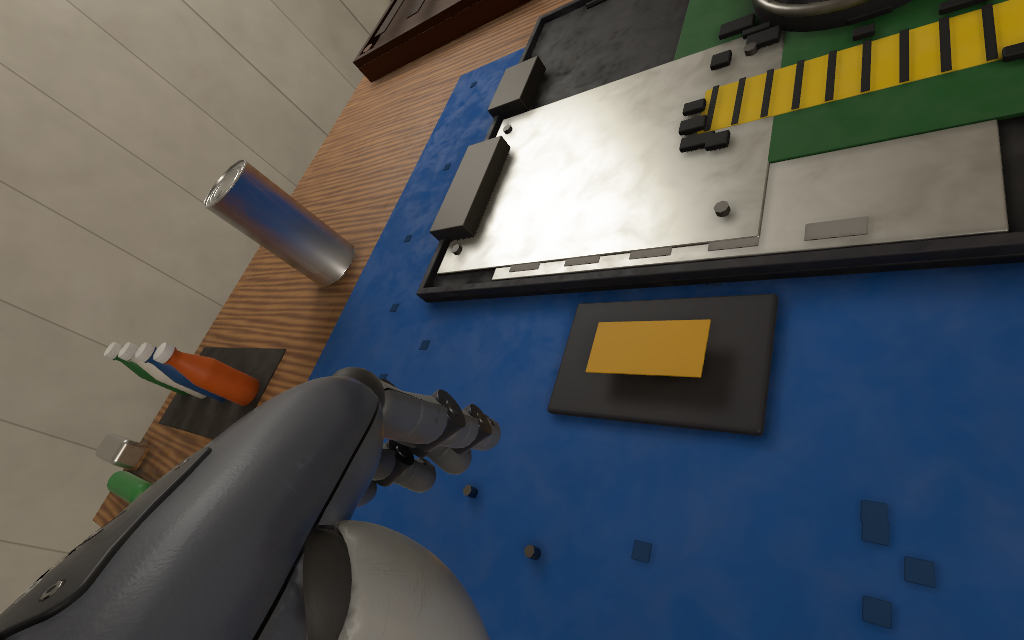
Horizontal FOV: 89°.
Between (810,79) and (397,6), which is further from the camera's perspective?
(397,6)

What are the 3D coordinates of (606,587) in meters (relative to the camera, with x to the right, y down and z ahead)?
(0.081, 0.231, 0.452)

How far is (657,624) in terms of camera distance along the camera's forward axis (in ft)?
1.36

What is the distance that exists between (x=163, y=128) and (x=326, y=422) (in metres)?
2.22

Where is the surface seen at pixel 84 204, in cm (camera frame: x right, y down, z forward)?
(-136.6, -36.9, 167.4)

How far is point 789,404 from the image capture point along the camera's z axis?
1.455 feet

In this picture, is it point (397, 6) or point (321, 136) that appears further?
point (321, 136)

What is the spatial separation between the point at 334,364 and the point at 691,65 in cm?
71.5

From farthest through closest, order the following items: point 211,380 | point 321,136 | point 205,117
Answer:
1. point 321,136
2. point 205,117
3. point 211,380

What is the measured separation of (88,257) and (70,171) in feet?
0.89

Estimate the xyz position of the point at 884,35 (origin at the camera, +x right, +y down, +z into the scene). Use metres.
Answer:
(0.399, -0.305, 0.561)

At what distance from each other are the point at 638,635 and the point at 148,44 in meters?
2.30

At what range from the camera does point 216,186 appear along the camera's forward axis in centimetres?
97.6

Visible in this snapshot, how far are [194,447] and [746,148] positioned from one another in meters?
1.11

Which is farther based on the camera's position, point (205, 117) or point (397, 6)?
point (205, 117)

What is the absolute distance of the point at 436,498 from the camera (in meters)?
0.61

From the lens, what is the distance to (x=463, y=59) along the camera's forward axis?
130.5cm

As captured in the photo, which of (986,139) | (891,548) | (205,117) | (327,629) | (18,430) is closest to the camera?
(327,629)

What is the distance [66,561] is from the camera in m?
0.08

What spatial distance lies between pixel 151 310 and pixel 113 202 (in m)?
0.37

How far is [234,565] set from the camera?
0.07 meters

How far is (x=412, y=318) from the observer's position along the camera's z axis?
0.83m

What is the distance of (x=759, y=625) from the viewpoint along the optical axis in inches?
14.88
